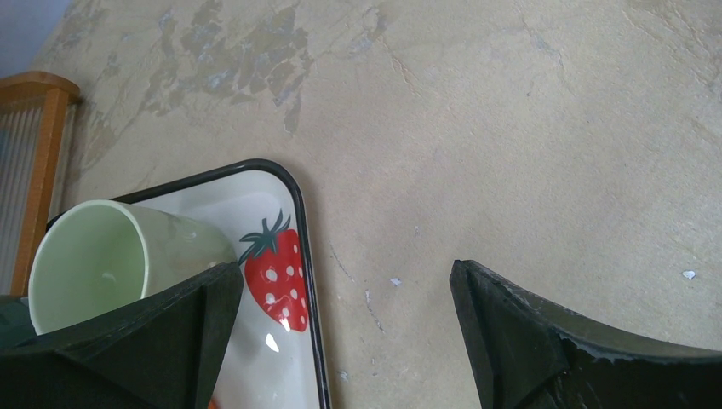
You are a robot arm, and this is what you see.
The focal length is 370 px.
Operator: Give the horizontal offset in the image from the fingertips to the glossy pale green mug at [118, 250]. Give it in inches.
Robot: left 6.3 inches
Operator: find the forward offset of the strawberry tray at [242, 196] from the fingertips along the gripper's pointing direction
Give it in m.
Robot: 0.115 meters
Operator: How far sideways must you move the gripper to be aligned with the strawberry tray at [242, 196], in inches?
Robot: left 3.5 inches
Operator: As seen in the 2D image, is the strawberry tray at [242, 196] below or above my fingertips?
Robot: above
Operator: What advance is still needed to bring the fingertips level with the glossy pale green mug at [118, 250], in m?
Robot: 0.063 meters
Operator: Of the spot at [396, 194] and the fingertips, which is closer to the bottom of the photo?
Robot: the fingertips
